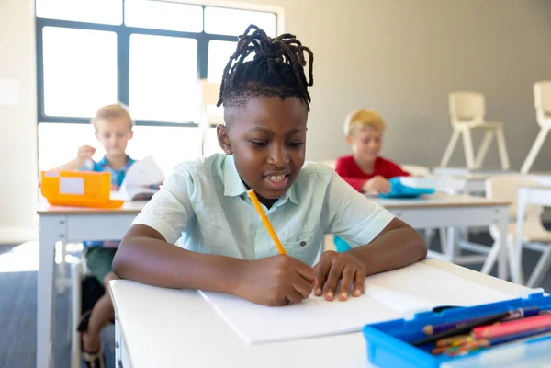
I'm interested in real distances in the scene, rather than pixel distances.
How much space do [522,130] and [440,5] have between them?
171 centimetres

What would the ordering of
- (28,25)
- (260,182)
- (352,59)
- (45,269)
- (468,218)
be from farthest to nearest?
(352,59) → (28,25) → (468,218) → (45,269) → (260,182)

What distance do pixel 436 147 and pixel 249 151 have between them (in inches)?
190

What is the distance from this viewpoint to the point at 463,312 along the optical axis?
495 millimetres

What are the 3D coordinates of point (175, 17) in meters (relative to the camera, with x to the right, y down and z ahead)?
(-0.91, -1.51, 4.55)

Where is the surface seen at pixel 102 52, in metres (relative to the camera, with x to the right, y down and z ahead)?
(-1.51, -1.14, 4.37)

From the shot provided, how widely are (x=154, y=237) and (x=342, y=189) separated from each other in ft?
1.39

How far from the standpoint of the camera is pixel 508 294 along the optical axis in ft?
2.36

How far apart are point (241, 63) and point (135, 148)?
12.7ft

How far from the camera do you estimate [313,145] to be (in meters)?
4.86

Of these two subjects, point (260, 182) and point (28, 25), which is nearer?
point (260, 182)

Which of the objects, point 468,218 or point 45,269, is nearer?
point 45,269

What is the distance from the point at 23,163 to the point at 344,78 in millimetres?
3028

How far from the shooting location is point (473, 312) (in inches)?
19.8

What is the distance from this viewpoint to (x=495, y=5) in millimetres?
5527

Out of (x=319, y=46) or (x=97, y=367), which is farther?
(x=319, y=46)

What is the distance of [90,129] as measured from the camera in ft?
14.6

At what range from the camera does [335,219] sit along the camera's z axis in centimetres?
109

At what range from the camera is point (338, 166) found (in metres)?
2.60

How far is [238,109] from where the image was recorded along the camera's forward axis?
0.92 meters

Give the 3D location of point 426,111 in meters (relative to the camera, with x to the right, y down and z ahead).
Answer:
(1.60, -0.76, 5.29)

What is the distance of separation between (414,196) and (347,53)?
2955 millimetres

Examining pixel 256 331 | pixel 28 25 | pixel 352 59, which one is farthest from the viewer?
pixel 352 59
